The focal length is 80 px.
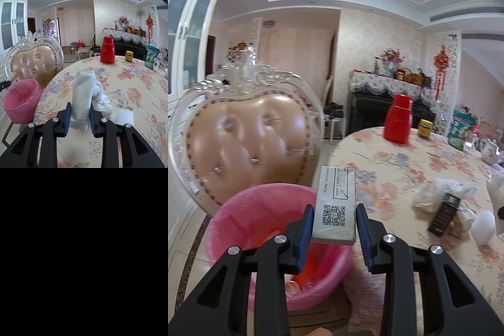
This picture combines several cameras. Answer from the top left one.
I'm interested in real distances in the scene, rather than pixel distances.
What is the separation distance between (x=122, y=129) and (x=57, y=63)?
660 millimetres

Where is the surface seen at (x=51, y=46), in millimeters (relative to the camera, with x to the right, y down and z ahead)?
(-264, -316, 564)

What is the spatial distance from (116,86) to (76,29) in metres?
3.991

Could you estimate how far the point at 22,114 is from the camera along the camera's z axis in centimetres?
24.8

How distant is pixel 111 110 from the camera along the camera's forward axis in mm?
222

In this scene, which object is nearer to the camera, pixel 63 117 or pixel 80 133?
pixel 63 117

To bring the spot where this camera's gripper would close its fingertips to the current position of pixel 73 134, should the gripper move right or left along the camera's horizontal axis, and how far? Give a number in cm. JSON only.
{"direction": "left", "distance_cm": 2.3}

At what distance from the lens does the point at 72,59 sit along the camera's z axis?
124.79 inches

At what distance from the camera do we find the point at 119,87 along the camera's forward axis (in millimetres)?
391

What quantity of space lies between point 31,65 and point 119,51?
2301 millimetres

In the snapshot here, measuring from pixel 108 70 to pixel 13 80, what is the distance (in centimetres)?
54.9

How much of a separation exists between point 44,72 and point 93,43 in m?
2.656

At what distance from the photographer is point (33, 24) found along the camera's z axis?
1.968 metres

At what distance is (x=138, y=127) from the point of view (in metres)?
0.202

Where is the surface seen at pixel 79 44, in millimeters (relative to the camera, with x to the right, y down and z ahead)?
(-209, -1913, 3553)

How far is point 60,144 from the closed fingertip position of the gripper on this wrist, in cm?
15.6

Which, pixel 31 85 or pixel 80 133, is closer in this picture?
pixel 80 133

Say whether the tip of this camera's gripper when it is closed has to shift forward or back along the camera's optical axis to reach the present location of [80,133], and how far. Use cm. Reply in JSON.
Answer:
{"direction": "forward", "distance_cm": 8.0}

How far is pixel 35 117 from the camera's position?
24.2cm

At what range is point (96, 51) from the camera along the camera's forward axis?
7.493ft

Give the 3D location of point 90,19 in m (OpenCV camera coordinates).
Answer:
(0.346, -3.067, 2.874)

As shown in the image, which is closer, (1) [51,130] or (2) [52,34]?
(1) [51,130]

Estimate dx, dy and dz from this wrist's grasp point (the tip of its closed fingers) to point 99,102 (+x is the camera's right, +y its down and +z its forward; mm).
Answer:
(55, 19, 116)

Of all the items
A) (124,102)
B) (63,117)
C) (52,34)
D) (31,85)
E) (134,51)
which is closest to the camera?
(63,117)

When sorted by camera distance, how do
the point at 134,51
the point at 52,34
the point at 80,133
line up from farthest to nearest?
the point at 52,34, the point at 134,51, the point at 80,133

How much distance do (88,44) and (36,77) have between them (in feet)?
12.099

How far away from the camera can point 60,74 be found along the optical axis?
512mm
